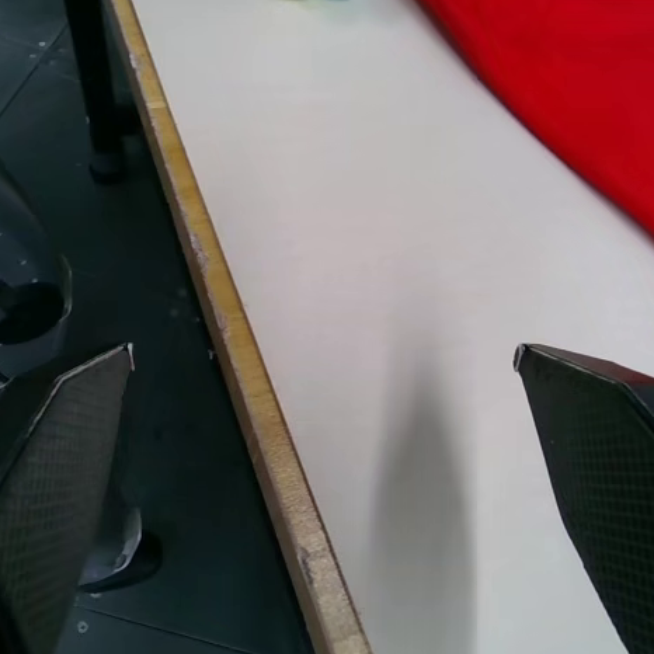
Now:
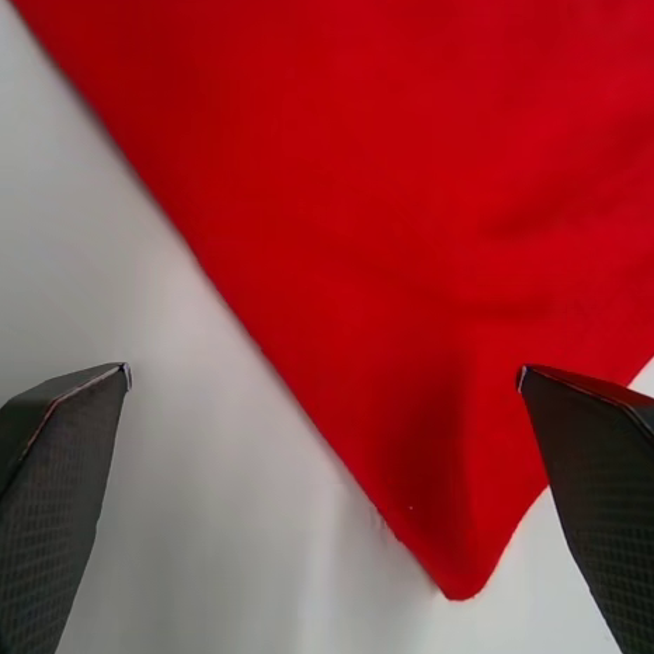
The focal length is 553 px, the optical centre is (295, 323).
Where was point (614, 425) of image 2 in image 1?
on the gripper
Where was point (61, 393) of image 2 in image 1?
on the gripper
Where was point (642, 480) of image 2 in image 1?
on the gripper
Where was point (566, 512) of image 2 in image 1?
on the gripper
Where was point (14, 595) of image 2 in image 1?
on the gripper
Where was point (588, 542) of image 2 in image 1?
on the gripper
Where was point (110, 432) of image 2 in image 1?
on the gripper
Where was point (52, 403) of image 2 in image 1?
on the gripper
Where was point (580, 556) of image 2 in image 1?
on the gripper
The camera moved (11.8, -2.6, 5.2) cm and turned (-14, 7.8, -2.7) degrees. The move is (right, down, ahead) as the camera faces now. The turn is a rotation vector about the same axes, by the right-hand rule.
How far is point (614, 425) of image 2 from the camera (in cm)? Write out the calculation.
In image 1: it moves with the camera, so can't triangulate
Depth by eye ≈ 7.2 cm
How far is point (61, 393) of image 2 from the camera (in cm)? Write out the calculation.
In image 1: it moves with the camera, so can't triangulate
Depth by eye ≈ 7.5 cm
